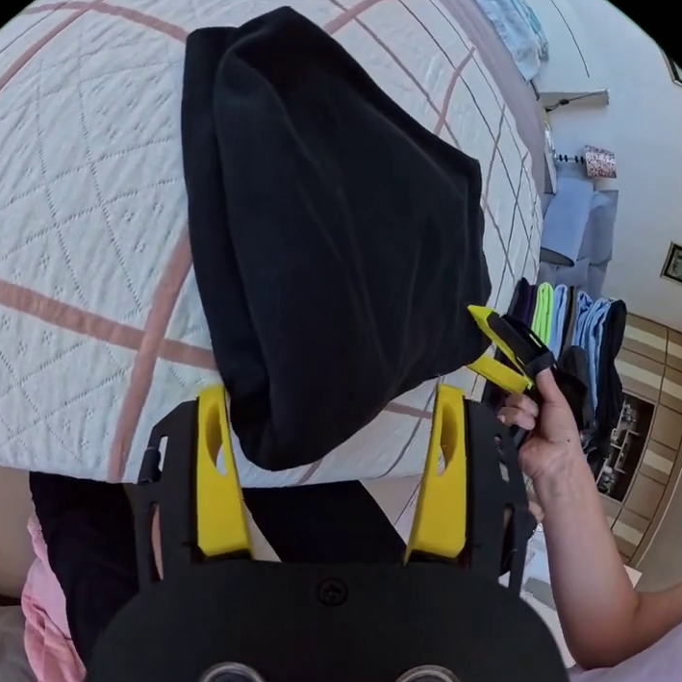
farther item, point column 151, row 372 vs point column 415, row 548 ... point column 151, row 372
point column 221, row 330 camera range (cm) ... 13.0
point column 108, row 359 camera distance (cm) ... 10.6
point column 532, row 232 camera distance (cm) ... 68.0
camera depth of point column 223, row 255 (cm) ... 12.1
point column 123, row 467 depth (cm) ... 12.2
